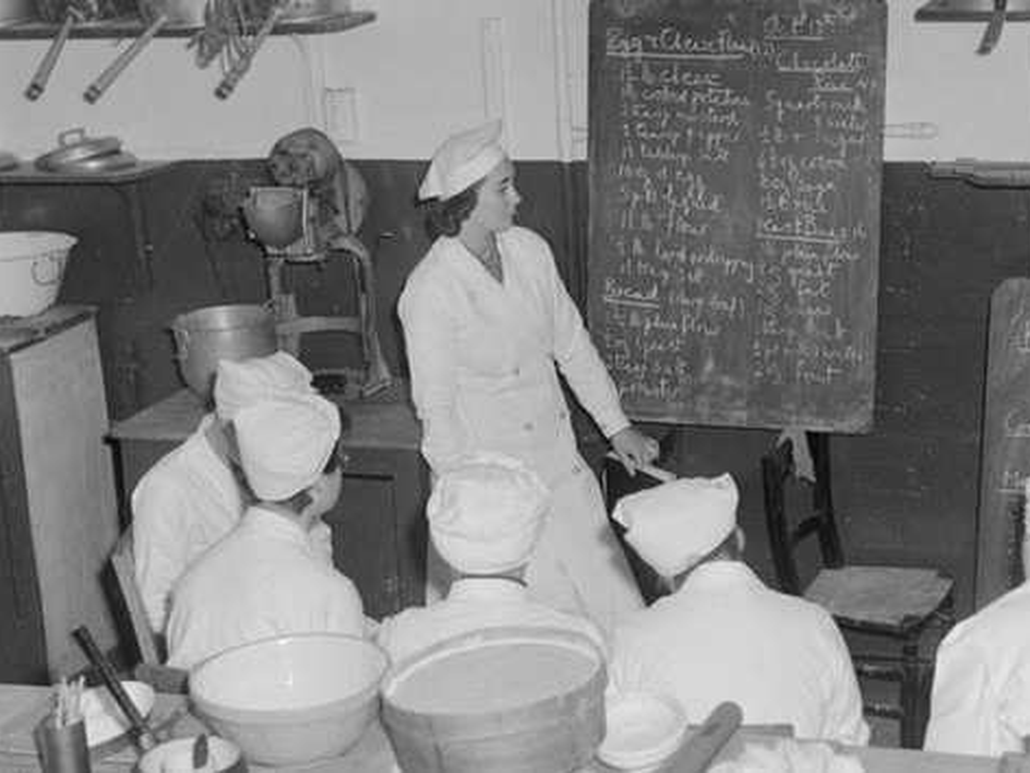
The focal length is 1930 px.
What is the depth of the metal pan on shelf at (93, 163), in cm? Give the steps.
Opposite edges: (38, 169), (132, 154)
True span ~ 29.8 cm
Apparent span = sqrt((132 - 38)**2 + (169 - 154)**2) = 95 px
Distance = focal length * true span / apparent span = 1930 * 29.8 / 95 = 605.4 cm
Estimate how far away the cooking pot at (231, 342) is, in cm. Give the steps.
Opposite edges: (173, 348), (279, 348)
True span ~ 31.4 cm
Apparent span = 279 - 173 = 106 px
Distance = focal length * true span / apparent span = 1930 * 31.4 / 106 = 571.7 cm
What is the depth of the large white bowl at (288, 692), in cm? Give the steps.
Opposite edges: (188, 699), (379, 699)
True span ~ 29.0 cm
Apparent span = 379 - 188 = 191 px
Distance = focal length * true span / apparent span = 1930 * 29.0 / 191 = 293.0 cm
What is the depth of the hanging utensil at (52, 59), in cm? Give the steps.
Opposite edges: (74, 13), (28, 101)
True span ~ 29.4 cm
Apparent span = sqrt((74 - 28)**2 + (101 - 13)**2) = 99 px
Distance = focal length * true span / apparent span = 1930 * 29.4 / 99 = 573.2 cm
